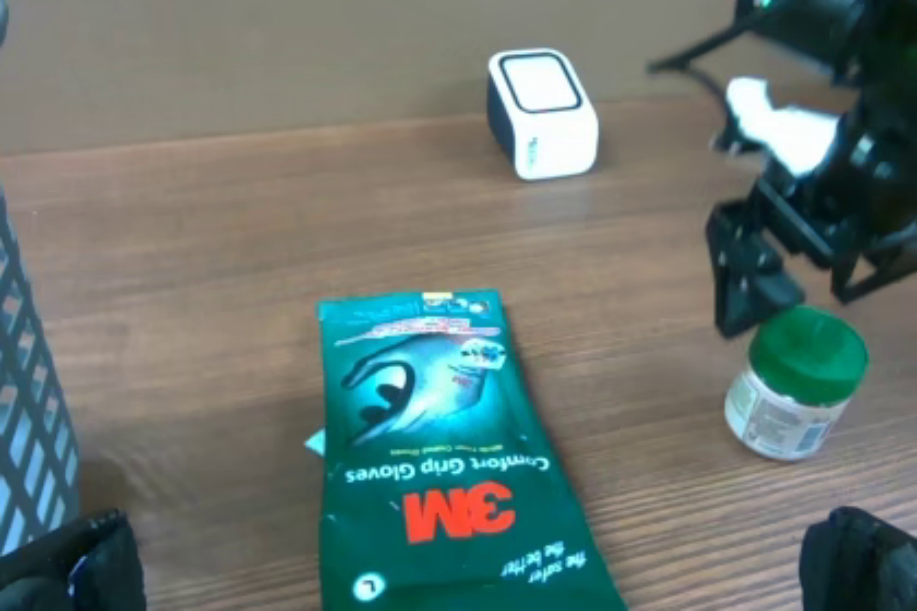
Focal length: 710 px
Query: To carry the packet at (463, 568) over to the green-lidded jar, should the arm head toward the left side of the frame?
Result: no
Query: Scanning this photo from top to bottom, which of the green-lidded jar or the packet at (463, 568) do you reach last?
Result: the packet
Query: To tow the green-lidded jar toward the nearer side edge of the picture, do you pull it left?
Result: no
